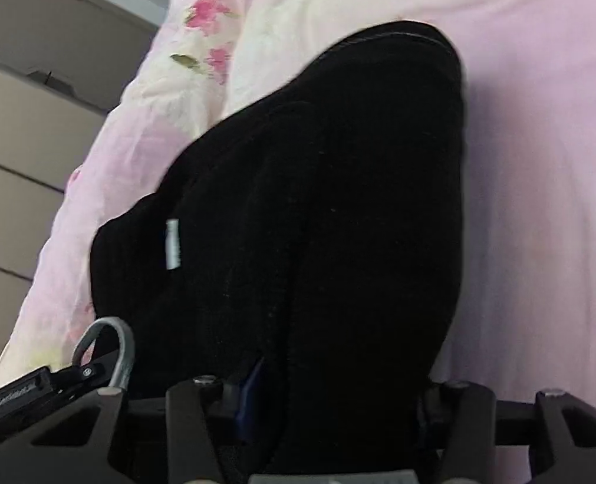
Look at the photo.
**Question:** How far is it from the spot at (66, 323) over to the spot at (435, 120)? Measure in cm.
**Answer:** 38 cm

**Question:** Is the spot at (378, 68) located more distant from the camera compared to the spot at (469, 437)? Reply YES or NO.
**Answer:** YES

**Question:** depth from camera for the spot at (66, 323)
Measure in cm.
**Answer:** 38 cm

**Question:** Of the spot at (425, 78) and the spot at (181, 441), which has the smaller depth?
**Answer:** The spot at (181, 441)

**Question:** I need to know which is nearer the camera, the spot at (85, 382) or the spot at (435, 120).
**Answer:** The spot at (435, 120)

